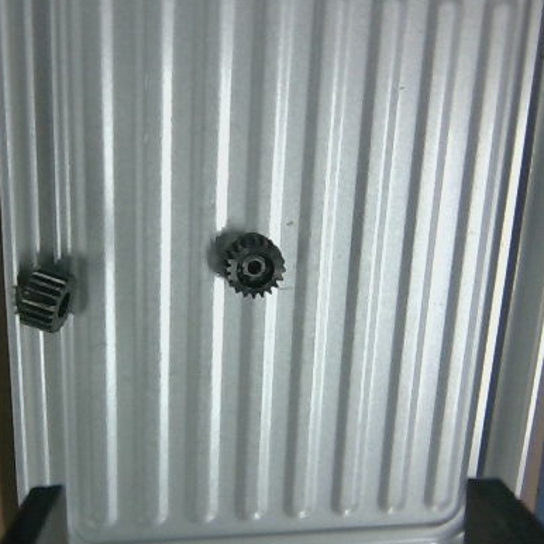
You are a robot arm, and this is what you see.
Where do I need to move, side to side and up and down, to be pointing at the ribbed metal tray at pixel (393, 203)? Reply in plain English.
Jog 5.5 centimeters to the right and 6.9 centimeters up.
